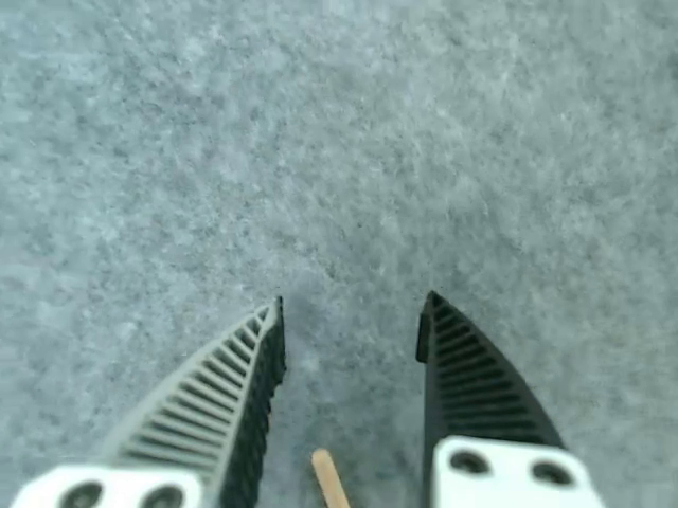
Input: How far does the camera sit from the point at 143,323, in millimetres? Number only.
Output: 125
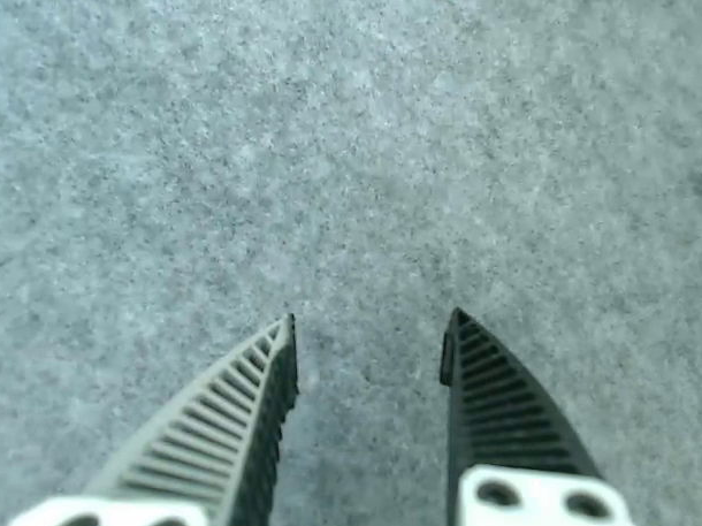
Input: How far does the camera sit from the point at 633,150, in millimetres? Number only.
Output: 180
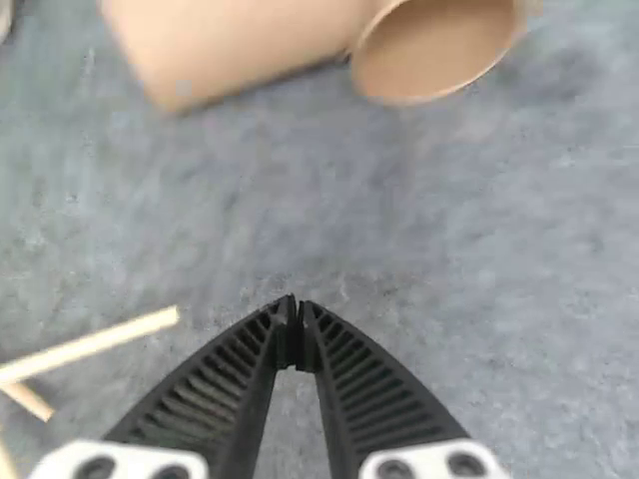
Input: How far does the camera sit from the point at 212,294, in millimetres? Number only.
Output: 192
